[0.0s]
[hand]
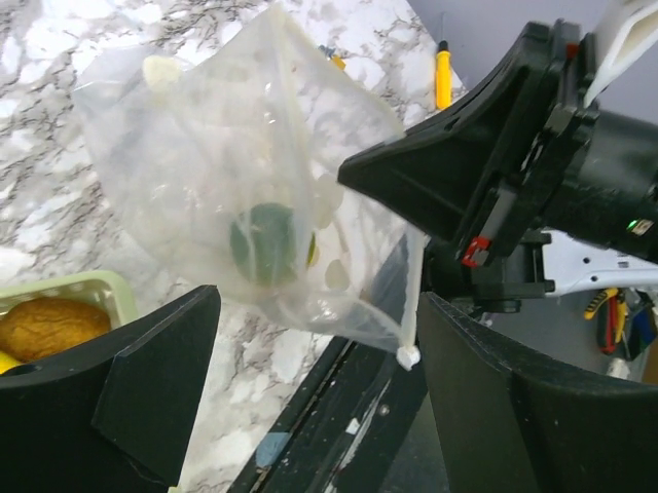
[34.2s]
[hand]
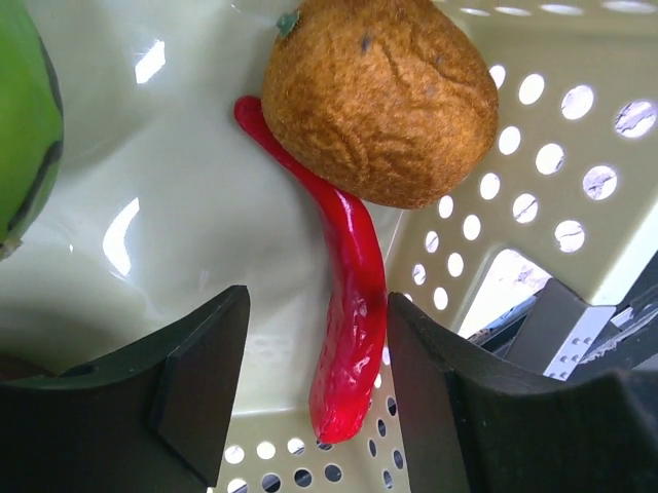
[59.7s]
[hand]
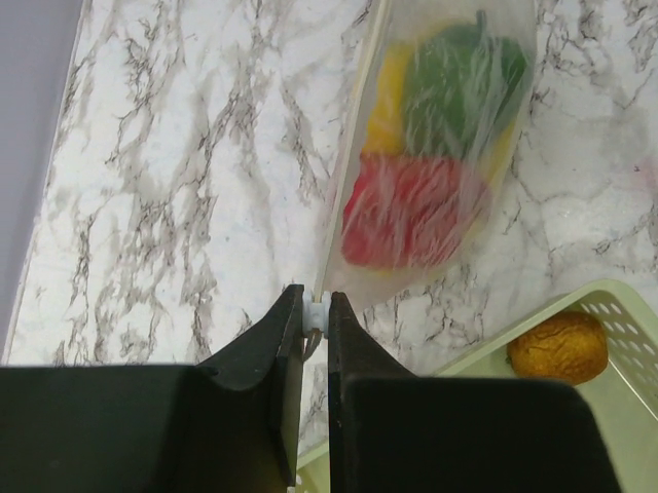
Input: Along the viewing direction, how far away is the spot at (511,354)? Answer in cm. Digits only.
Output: 29.7
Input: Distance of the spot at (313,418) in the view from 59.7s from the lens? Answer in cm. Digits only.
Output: 36.4
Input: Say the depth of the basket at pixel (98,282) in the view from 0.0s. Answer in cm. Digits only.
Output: 25.9
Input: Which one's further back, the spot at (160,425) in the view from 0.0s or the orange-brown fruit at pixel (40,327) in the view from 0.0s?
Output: orange-brown fruit at pixel (40,327) in the view from 0.0s
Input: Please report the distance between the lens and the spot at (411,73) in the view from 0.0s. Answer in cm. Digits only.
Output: 54.3
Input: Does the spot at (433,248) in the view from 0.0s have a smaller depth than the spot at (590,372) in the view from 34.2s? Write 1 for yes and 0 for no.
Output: 0
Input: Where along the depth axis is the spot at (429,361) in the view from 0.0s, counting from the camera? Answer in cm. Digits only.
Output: 12.8
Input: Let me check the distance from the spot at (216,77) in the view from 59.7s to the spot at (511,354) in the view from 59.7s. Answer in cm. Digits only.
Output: 38.9
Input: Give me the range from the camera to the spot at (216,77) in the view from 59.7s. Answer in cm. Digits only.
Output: 42.6
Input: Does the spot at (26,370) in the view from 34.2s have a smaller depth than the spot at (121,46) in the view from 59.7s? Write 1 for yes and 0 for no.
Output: 1
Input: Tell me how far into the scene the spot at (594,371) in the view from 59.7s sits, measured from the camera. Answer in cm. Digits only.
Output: 27.5
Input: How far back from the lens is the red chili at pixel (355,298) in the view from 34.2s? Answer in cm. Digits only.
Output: 15.1
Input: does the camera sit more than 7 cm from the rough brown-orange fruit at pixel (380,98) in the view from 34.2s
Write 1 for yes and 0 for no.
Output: 1
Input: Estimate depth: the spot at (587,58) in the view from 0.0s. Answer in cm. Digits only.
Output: 14.7
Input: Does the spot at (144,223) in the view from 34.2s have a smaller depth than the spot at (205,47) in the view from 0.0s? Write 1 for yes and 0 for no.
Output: 1
